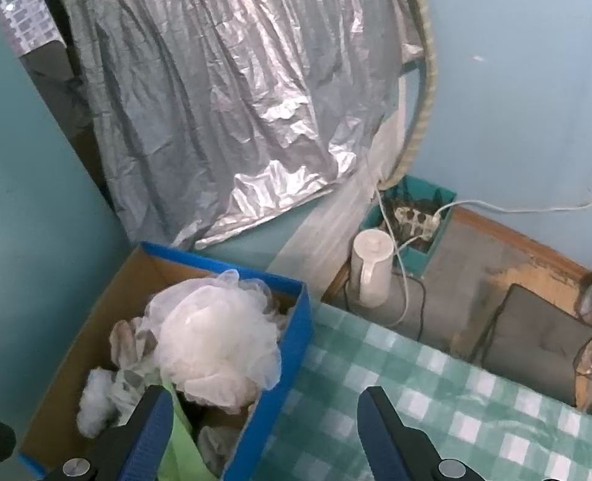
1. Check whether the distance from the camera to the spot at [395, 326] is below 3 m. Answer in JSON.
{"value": true}
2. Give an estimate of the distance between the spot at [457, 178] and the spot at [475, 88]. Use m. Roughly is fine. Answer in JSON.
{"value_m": 0.39}
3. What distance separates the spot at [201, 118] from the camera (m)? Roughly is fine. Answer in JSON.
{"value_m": 0.48}
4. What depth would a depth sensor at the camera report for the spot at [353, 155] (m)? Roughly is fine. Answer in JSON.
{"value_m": 0.65}
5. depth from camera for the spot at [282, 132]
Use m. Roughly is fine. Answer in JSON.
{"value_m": 0.57}
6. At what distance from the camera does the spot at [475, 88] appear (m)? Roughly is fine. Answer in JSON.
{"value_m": 1.02}
